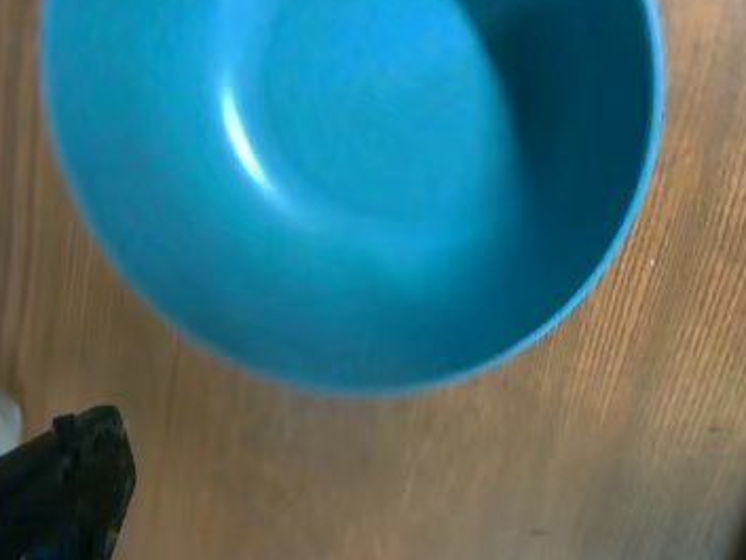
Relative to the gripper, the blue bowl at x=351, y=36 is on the left.
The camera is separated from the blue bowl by 23.4 cm.
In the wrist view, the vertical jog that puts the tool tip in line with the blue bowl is 2.3 cm up.
